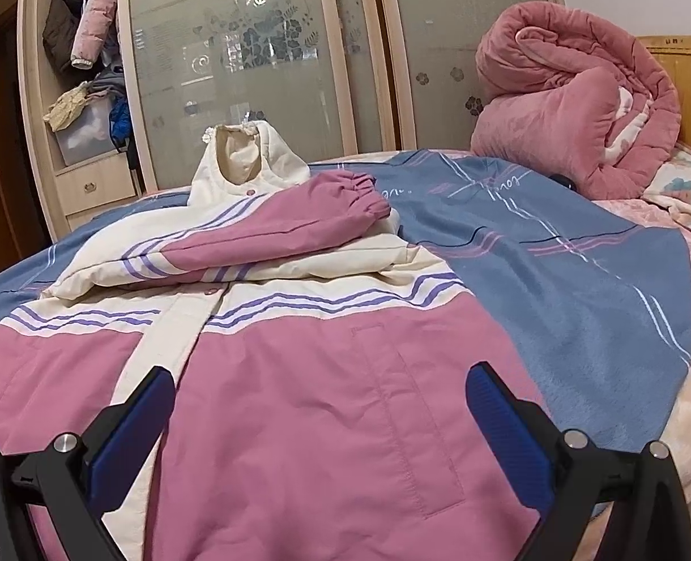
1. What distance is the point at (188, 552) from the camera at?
About 0.134 m
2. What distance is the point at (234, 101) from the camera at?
About 1.084 m
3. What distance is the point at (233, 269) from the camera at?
About 0.347 m
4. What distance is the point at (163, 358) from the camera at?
About 0.242 m
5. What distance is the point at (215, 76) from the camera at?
About 1.032 m
